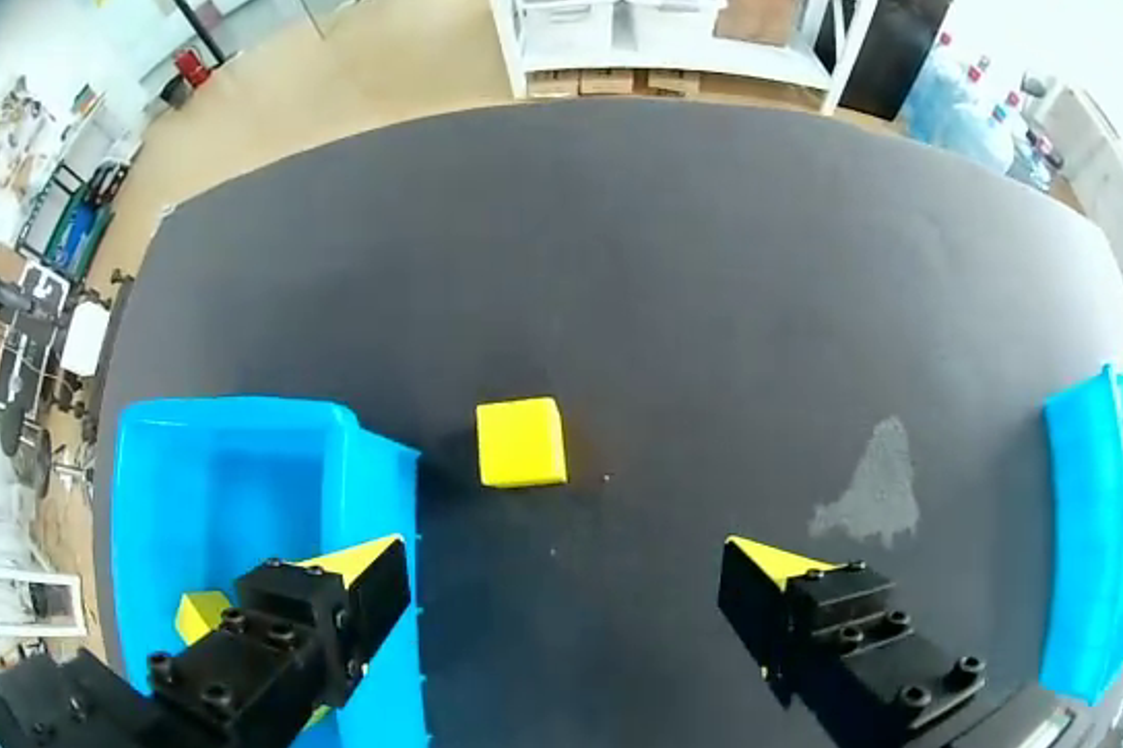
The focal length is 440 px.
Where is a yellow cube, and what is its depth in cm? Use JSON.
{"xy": [523, 449], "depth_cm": 15.9}
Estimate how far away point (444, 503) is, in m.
0.18
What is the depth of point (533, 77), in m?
1.19
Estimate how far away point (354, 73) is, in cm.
142.6
